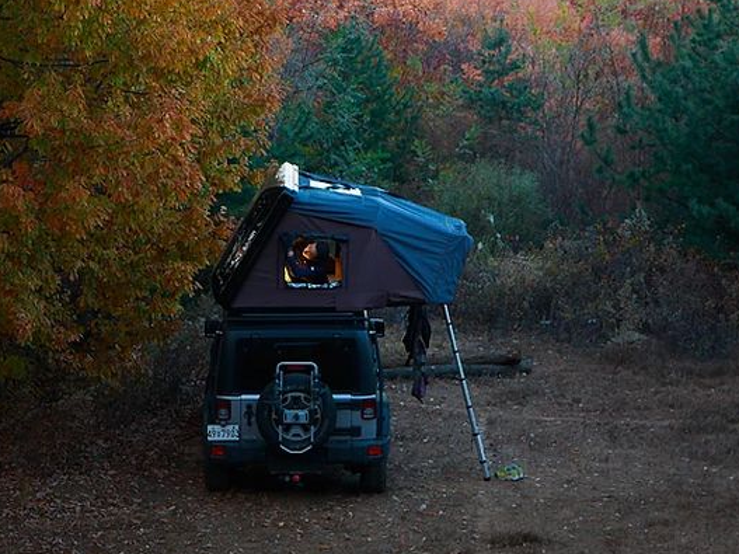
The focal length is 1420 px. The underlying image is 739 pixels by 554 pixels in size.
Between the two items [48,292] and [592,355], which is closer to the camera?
[48,292]

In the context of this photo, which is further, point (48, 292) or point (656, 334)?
point (656, 334)

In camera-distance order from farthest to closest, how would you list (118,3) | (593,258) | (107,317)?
(593,258) → (107,317) → (118,3)

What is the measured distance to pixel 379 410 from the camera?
47.5 feet

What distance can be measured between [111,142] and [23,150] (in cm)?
162

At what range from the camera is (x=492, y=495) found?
1513 centimetres

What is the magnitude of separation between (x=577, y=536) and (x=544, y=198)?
24960 mm

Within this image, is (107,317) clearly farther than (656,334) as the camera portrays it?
No

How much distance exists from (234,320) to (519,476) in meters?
3.69

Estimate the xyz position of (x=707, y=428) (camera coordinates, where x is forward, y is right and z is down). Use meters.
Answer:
(18.47, 4.39, 1.97)

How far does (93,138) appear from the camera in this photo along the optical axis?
43.5 feet

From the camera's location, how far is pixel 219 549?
1305 centimetres

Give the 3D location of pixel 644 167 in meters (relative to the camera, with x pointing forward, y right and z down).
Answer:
(32.02, 6.18, -2.46)

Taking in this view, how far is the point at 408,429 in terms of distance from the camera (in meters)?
18.7

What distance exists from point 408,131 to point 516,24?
57.8ft

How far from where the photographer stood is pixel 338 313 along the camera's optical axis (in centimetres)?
1513

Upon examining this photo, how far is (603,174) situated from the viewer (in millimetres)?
32476

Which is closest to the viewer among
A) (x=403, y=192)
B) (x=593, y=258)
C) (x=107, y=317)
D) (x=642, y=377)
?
(x=107, y=317)

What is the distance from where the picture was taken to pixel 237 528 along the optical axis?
13.8 meters

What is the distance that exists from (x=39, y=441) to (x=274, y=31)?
6003 mm

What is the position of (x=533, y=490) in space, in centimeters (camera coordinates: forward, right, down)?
(1541, 178, 231)

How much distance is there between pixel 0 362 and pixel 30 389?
4.41 meters

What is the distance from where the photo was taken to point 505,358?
2303 centimetres
